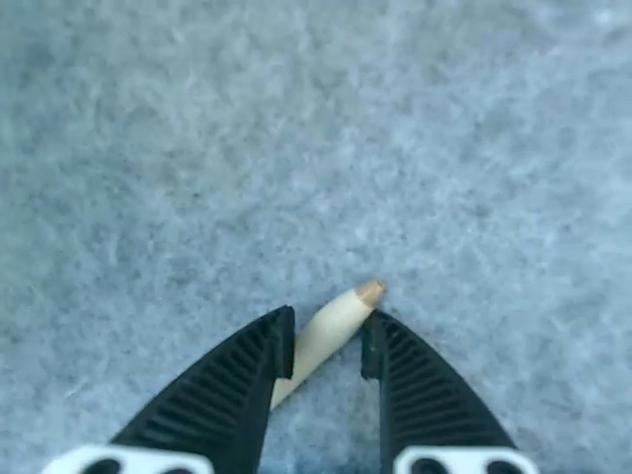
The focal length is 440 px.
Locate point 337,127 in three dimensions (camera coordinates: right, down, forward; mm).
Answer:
(2, -26, 104)

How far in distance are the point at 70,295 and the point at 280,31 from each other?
95mm

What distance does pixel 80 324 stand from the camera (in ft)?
0.434

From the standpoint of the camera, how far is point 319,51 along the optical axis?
0.099m

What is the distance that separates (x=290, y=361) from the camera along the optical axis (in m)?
0.114

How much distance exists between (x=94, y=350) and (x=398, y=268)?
3.73 inches

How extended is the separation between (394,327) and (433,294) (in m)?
0.013

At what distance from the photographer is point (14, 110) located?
11.4 cm

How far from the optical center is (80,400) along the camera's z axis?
0.465 feet

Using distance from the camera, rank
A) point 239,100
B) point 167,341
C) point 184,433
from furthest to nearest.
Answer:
1. point 167,341
2. point 239,100
3. point 184,433

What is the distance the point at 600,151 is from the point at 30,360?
0.168 m

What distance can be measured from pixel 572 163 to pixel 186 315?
0.344 feet

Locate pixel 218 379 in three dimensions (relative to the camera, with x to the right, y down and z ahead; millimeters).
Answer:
(-23, 30, 95)

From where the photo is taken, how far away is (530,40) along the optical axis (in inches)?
3.63

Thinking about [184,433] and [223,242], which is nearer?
[184,433]

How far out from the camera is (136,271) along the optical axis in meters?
0.124

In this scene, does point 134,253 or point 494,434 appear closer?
point 494,434

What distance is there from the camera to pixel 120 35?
104 mm

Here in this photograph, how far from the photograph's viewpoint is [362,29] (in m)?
0.096

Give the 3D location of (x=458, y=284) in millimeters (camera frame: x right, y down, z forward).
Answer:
(33, 12, 111)

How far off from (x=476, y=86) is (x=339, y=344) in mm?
69

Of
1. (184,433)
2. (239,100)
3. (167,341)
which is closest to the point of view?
(184,433)
